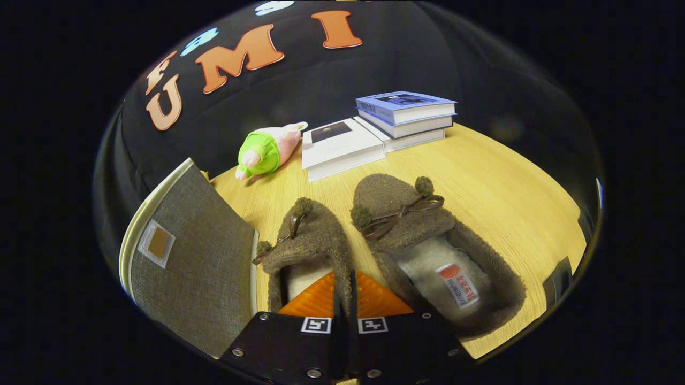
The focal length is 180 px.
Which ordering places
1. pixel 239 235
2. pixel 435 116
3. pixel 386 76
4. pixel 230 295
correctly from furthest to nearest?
pixel 386 76
pixel 435 116
pixel 239 235
pixel 230 295

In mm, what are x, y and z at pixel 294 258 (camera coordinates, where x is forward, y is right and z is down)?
(129, -42, 54)

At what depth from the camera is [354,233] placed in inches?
8.63

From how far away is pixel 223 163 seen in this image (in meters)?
0.642

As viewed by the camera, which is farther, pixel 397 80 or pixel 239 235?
pixel 397 80

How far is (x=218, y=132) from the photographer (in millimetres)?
541

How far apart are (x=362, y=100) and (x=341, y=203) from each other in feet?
1.143

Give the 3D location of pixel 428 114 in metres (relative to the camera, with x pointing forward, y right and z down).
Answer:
(0.285, 0.162, -0.196)

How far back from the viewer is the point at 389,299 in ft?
0.296

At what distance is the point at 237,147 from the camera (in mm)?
615

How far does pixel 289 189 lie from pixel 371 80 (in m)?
0.607

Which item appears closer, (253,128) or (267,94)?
(267,94)

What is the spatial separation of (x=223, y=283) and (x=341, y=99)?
2.395ft

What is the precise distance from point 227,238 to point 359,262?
0.162 meters

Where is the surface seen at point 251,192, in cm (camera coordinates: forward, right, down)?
(37.7, -23.1, -1.9)

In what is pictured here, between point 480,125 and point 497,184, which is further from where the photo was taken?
point 480,125

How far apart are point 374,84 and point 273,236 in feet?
2.353

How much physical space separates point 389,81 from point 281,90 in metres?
0.442

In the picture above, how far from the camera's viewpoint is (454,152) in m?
0.301

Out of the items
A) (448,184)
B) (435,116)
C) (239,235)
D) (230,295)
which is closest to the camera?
(230,295)

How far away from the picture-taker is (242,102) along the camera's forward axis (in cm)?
49.1

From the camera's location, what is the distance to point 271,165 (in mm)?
388

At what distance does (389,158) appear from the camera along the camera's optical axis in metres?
0.335
